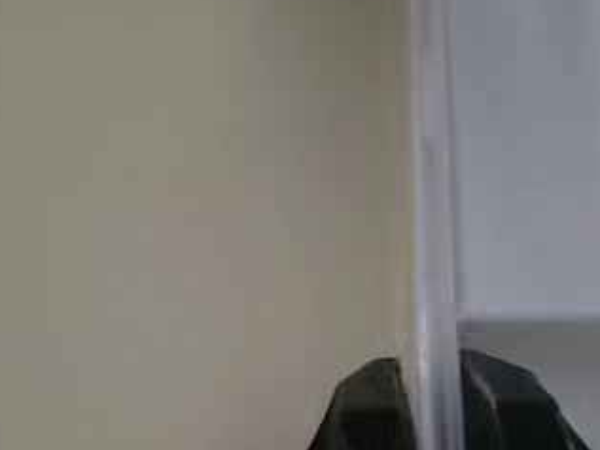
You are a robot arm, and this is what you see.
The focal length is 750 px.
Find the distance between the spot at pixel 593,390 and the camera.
9.4 centimeters

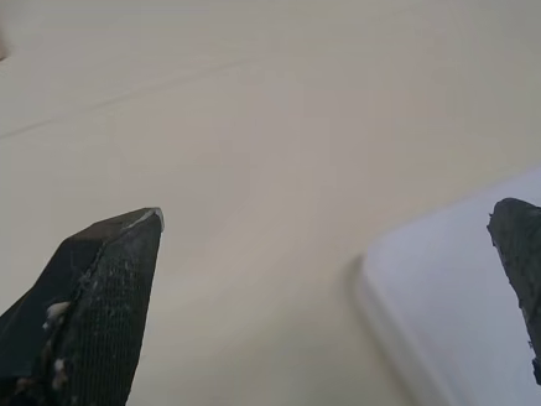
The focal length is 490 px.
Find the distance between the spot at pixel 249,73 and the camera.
27.9 centimeters

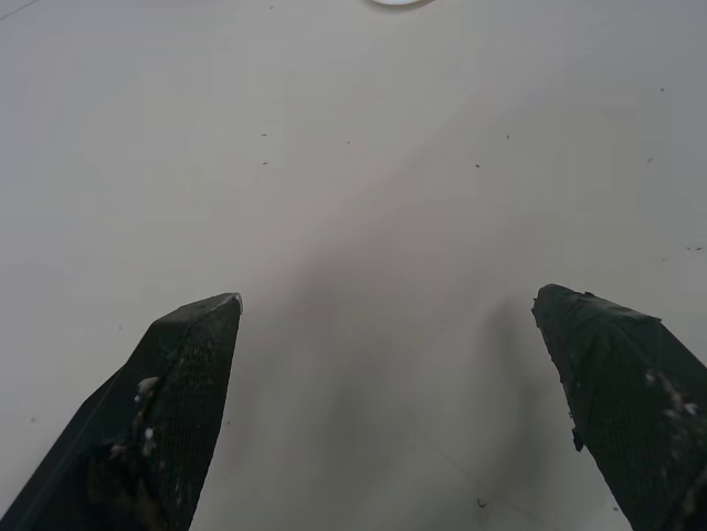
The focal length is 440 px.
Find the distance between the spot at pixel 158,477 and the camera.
6.2 centimeters

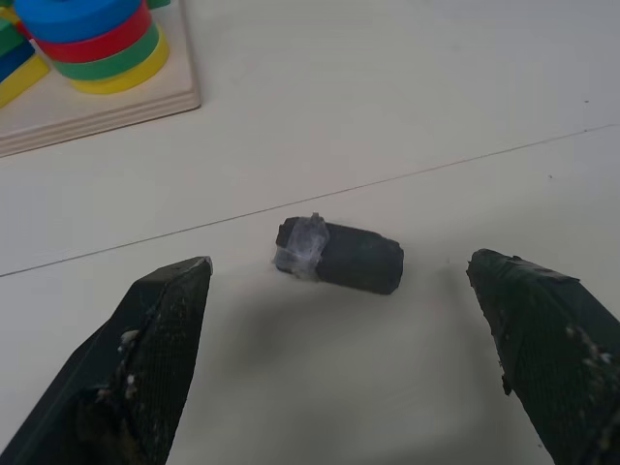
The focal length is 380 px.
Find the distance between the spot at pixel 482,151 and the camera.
15.1 centimeters

